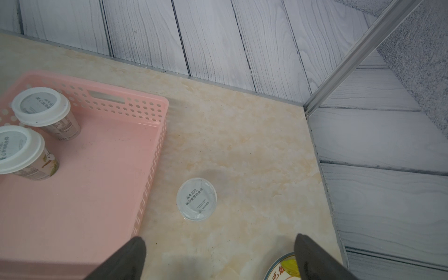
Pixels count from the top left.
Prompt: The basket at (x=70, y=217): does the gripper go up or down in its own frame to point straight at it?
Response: down

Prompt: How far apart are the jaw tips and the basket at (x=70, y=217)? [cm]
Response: 30.9 centimetres

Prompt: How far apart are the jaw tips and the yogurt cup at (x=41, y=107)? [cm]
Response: 37.2 centimetres

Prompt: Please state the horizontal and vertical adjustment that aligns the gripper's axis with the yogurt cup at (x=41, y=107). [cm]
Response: left: 31.0 centimetres, up: 2.7 centimetres

